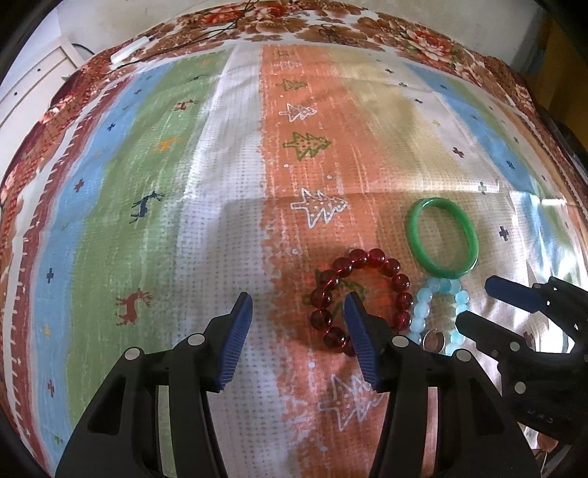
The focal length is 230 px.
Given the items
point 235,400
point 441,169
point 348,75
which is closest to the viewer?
point 235,400

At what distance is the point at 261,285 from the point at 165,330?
7.0 centimetres

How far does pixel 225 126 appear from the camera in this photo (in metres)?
0.20

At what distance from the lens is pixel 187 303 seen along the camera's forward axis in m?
0.12

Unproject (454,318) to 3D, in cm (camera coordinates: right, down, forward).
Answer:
(11.6, 5.5, 13.1)

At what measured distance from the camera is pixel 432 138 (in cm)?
21.2

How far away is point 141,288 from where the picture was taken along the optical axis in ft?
0.41

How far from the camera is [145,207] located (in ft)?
0.50

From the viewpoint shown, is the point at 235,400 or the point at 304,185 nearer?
the point at 235,400

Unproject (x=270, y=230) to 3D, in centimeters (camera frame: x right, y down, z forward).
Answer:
(-1.8, -0.9, 15.2)

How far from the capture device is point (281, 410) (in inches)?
4.02

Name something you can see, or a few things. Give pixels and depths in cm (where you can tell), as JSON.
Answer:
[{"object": "red bead bracelet", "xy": [398, 285]}, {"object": "striped cloth", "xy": [239, 184], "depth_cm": 16.8}, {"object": "green bangle", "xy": [472, 239]}, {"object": "pale blue bead bracelet", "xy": [422, 316]}, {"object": "small metal ring", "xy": [433, 340]}]

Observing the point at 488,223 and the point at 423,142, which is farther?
the point at 423,142

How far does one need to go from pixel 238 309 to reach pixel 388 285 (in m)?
0.10

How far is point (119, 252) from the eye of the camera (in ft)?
0.44

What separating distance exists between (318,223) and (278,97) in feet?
0.58

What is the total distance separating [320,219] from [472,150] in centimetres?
24.7

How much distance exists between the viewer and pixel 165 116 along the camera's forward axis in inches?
8.28
